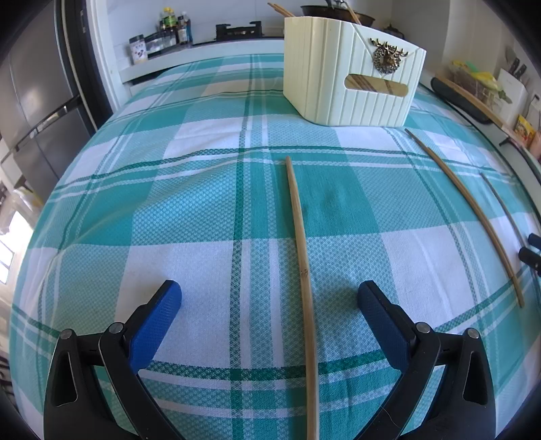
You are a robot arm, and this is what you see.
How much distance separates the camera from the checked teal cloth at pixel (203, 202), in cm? It's 15 centimeters away.
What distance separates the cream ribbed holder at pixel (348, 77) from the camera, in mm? Around 164 millimeters.
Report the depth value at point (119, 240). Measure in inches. Maybe 5 inches.
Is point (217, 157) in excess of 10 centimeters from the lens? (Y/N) Y
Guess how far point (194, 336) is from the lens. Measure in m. Roughly 0.09 meters from the viewpoint.
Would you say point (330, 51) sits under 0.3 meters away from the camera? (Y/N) Y
